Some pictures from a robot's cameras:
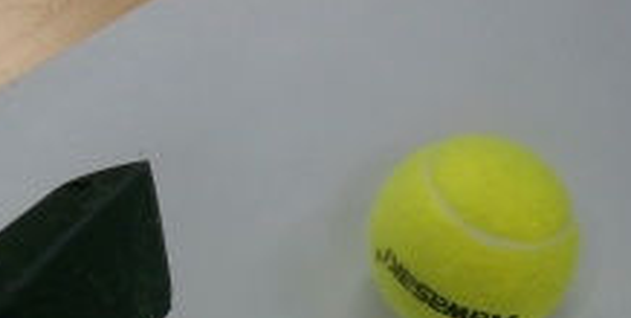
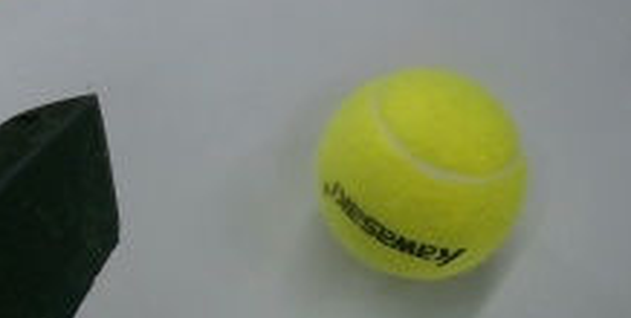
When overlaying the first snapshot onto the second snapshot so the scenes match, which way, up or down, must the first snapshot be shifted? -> Up.
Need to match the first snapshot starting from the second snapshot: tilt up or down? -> Up.
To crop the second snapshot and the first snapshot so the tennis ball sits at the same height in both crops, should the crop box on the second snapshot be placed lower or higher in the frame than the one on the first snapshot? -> Higher.
